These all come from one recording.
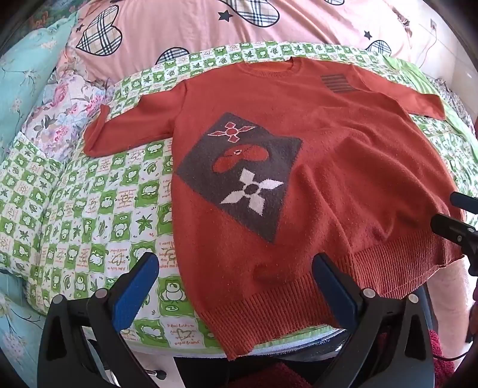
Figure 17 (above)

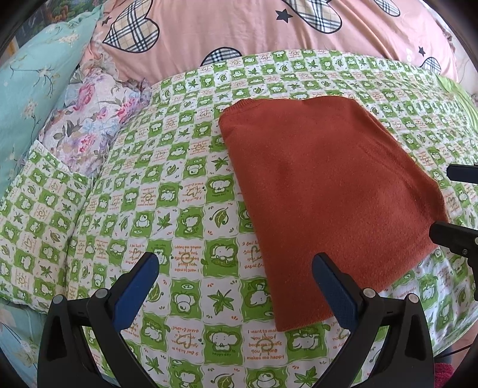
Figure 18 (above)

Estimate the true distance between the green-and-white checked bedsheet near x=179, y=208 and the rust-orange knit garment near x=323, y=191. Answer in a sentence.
It comes to 180 millimeters.
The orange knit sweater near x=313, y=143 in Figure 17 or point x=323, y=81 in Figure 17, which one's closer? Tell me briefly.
Closer: the orange knit sweater near x=313, y=143 in Figure 17
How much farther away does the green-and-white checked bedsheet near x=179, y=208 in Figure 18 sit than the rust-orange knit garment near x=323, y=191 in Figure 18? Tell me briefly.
Around 74 millimeters, I think.
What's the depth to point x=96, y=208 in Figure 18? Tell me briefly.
Close to 288 millimeters.
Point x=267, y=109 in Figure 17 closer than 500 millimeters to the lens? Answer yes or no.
Yes
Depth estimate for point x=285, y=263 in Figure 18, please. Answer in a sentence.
The camera is 146 millimeters from point x=285, y=263 in Figure 18.
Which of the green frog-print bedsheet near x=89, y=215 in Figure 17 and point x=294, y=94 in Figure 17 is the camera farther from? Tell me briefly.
Looks like point x=294, y=94 in Figure 17.
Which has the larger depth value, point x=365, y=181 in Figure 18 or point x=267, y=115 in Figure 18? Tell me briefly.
Looks like point x=267, y=115 in Figure 18.
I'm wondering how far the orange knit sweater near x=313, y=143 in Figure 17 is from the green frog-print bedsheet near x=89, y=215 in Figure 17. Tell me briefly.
Roughly 366 millimeters.
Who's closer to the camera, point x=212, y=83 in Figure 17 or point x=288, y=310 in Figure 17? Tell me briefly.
Point x=288, y=310 in Figure 17, by the look of it.
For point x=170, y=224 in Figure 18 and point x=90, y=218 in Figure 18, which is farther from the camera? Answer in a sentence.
I'd go with point x=90, y=218 in Figure 18.
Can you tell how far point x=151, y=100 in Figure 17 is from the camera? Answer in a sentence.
It's 353 millimeters away.
